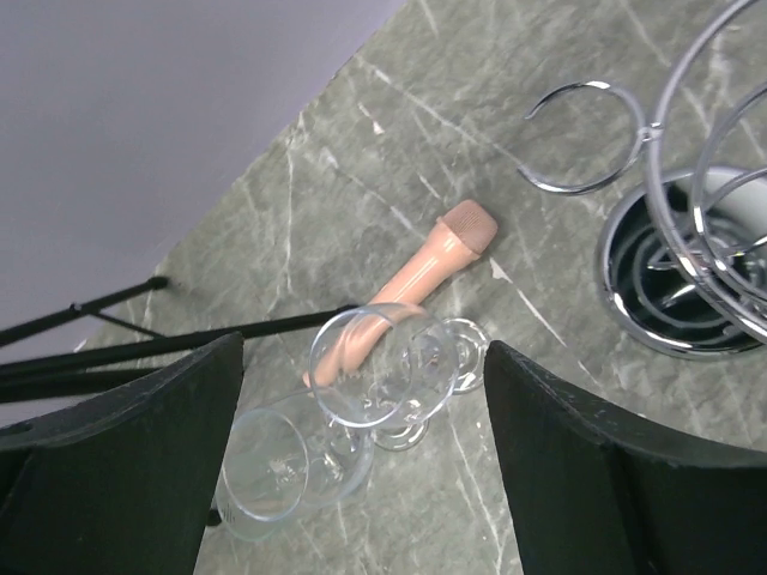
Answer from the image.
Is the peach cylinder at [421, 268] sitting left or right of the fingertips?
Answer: right
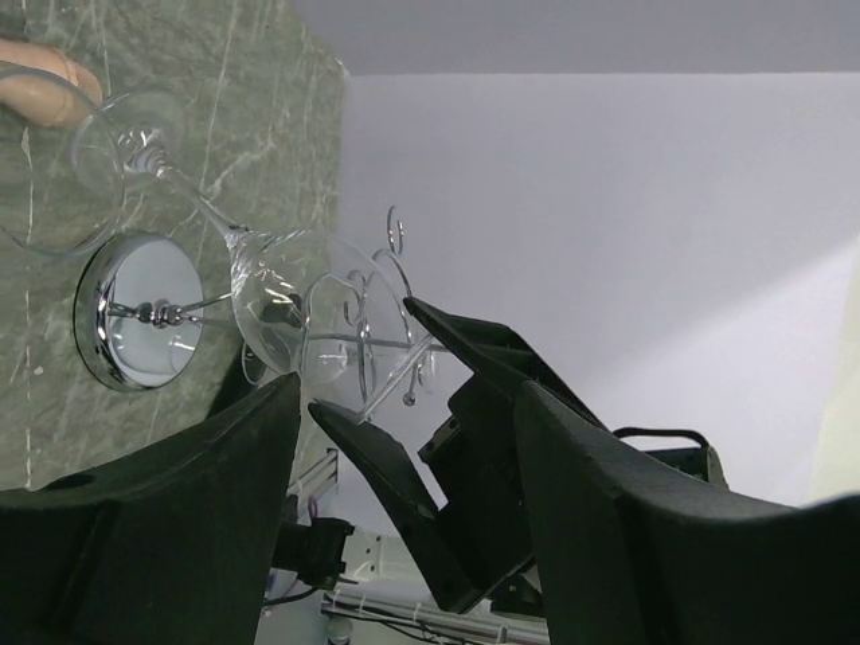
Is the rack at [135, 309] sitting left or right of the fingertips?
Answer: left
